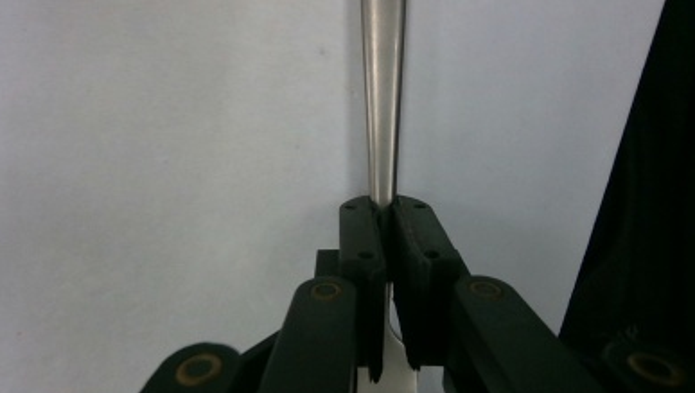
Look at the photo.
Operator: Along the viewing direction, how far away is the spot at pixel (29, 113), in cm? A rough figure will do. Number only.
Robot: 10
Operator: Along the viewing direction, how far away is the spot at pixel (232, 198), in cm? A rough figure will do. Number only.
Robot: 11
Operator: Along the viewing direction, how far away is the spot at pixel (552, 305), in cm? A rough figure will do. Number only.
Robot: 12
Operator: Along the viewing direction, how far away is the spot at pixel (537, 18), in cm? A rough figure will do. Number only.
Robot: 11
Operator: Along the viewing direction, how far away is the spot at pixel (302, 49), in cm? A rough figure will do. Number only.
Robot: 10
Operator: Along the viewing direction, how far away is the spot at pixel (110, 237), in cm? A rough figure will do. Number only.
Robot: 11
